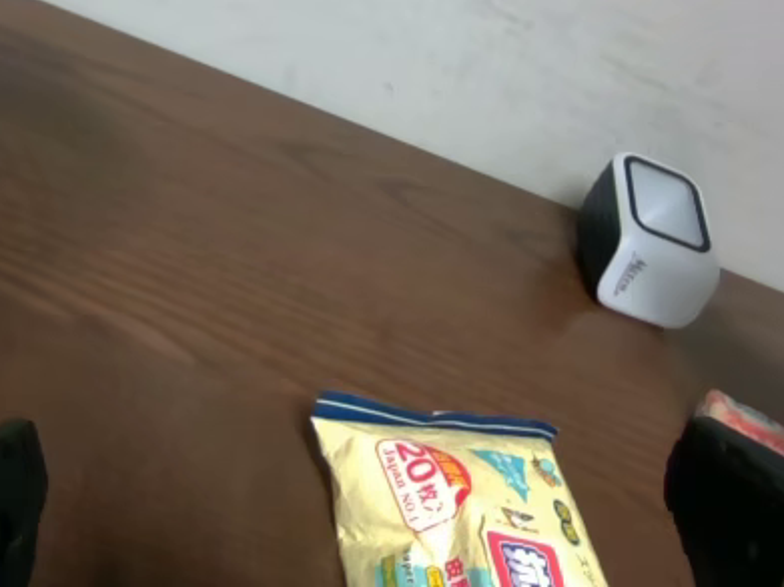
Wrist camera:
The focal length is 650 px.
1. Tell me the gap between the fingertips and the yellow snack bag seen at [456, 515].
0.181 meters
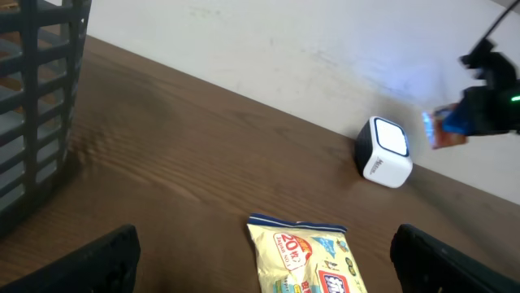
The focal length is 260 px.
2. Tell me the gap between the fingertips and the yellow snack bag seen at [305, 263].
0.181 meters
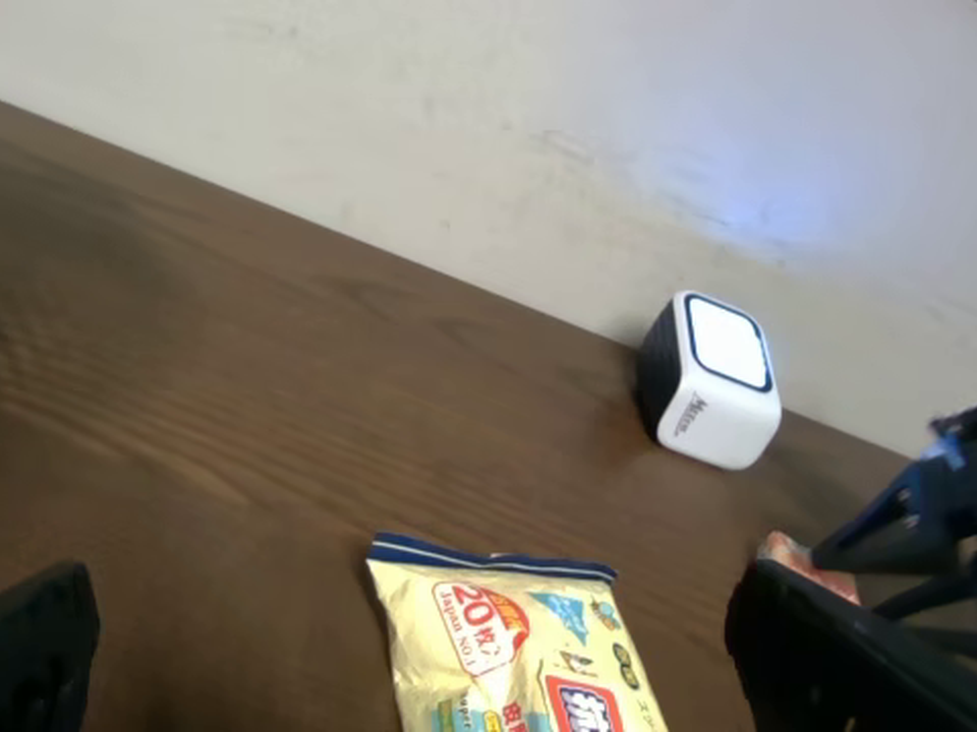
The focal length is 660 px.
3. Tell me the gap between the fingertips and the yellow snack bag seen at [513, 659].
0.180 meters
